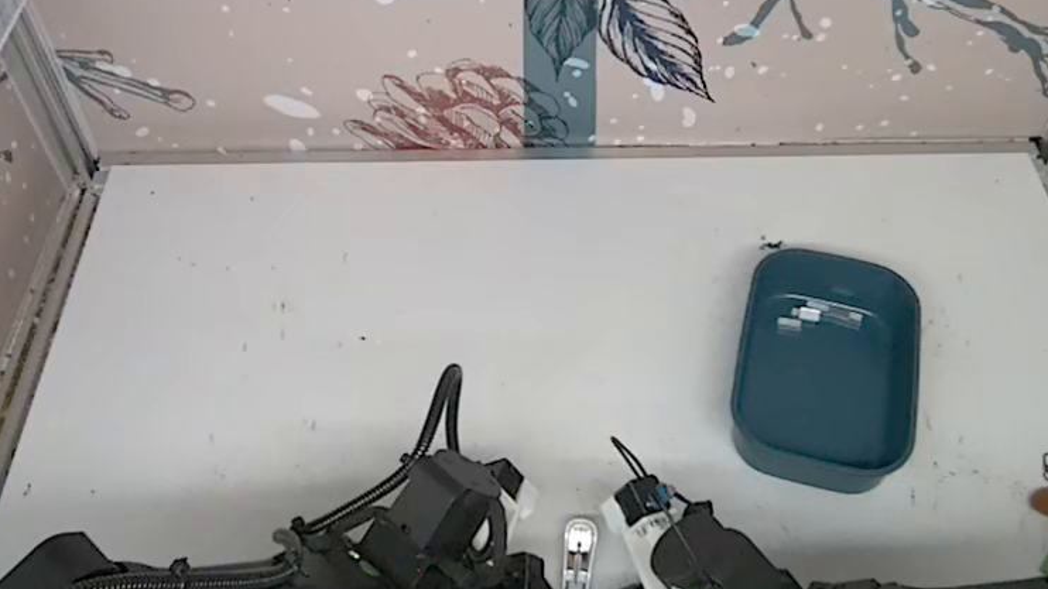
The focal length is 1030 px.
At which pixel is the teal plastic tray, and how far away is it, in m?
(826, 346), 1.060 m
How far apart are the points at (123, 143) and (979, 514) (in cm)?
103.4
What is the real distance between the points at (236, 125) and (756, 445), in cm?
72.7
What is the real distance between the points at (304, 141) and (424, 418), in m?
0.622
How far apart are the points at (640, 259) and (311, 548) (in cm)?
57.2
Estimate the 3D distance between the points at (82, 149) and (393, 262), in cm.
43.5
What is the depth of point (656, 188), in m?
1.227
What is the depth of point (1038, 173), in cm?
121.6
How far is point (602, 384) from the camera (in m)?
1.026
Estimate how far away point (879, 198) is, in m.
1.197
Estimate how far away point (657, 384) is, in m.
1.025
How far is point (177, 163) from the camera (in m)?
1.264
